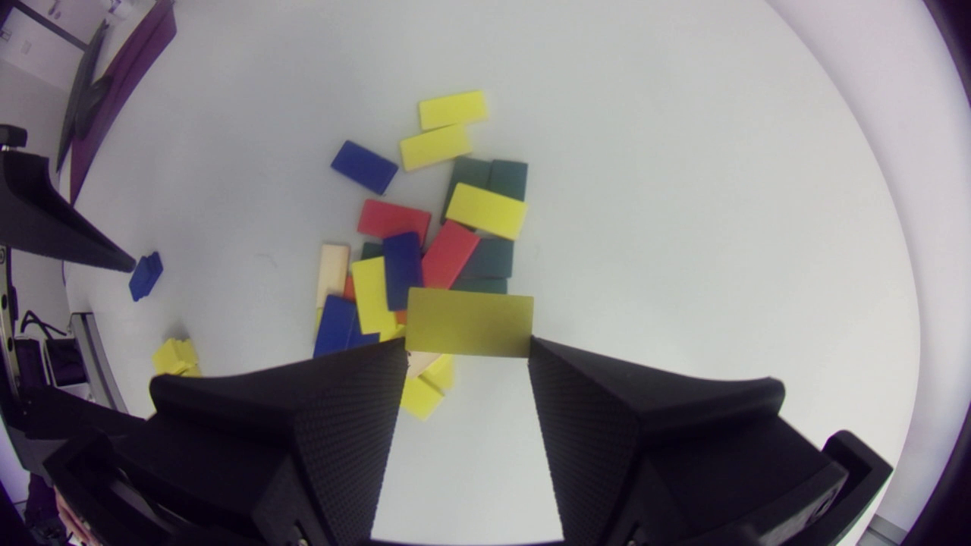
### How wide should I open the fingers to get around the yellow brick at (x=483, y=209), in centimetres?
2.1 centimetres

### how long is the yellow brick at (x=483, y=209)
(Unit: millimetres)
42 millimetres

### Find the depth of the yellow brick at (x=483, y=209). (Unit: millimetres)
190 millimetres

